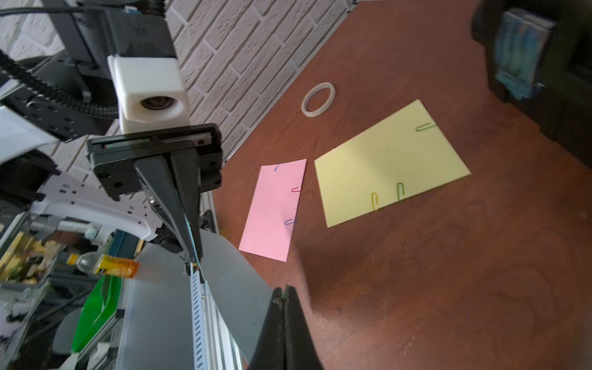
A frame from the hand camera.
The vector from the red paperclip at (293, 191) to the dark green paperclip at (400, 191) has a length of 21.2 centimeters.
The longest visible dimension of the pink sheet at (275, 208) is 20.9 centimeters.
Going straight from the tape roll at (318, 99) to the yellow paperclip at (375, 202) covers 31.1 centimeters.
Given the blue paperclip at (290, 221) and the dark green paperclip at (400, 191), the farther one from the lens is the blue paperclip.
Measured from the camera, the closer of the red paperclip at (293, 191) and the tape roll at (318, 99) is the red paperclip.
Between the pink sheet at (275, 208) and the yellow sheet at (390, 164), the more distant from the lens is the pink sheet.
